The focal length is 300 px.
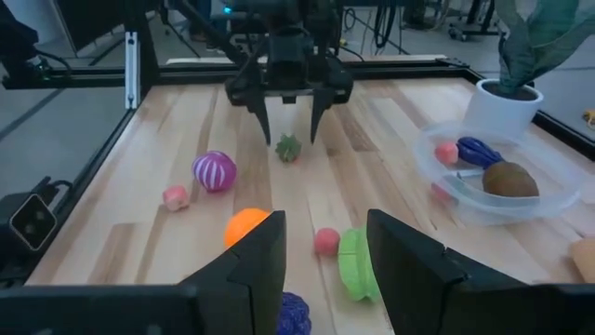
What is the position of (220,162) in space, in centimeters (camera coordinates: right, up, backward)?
(-9.2, 0.9, -35.5)

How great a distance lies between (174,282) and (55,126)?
1.332 feet

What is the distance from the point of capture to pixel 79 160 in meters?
0.422

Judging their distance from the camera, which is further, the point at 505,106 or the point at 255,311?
the point at 505,106

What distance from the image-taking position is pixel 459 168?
424 mm

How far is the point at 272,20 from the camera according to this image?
1.312 feet

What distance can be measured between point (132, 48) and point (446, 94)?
642 millimetres

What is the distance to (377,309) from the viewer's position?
0.261 m

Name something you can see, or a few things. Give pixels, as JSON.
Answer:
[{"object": "clear round tub", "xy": [493, 177]}]

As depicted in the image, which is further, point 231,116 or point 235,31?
point 235,31

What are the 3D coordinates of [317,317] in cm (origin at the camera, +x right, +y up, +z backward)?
(1.6, -12.5, -25.5)

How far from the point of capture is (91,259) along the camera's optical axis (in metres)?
0.294

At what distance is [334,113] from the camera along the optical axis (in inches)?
21.88

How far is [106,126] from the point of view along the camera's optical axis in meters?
0.502

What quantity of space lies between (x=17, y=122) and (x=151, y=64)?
0.805 ft

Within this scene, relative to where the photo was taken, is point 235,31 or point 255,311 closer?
point 255,311

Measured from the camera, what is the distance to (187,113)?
21.53 inches

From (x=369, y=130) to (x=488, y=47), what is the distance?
15.214 feet
